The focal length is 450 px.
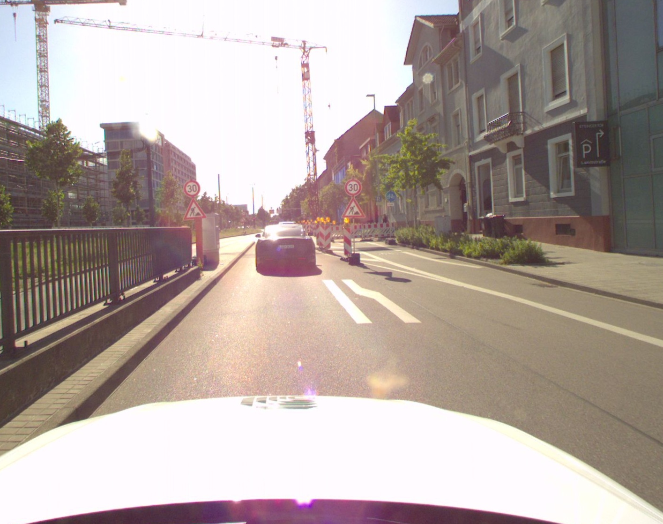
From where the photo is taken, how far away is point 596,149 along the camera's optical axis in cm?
1605

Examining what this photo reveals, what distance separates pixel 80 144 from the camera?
17207 mm

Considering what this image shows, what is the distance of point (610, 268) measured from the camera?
503 inches

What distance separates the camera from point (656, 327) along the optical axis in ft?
23.1

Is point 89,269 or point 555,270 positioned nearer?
point 89,269

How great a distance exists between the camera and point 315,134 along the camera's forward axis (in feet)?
203

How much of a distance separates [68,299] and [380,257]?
14.4 meters

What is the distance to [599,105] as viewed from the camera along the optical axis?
16435mm

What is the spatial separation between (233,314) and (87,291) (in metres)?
3.01

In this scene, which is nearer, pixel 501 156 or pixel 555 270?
pixel 555 270

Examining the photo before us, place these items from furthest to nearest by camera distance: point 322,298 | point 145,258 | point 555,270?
point 555,270
point 322,298
point 145,258

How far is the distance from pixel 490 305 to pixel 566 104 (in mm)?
13132

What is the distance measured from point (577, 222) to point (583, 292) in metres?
9.05

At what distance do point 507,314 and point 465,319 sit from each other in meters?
0.87

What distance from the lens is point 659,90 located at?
14336 mm

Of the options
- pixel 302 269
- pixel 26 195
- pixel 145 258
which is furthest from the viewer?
pixel 26 195

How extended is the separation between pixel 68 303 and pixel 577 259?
1482 cm

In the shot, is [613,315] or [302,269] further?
[302,269]

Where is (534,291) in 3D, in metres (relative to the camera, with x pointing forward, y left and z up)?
(10.25, -4.14, -0.57)

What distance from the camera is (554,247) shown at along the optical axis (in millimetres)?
18478

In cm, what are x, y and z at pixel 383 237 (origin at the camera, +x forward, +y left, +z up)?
(3121, -325, 170)

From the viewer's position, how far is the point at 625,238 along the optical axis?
646 inches

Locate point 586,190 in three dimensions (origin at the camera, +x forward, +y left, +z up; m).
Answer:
(17.62, -9.00, 2.60)
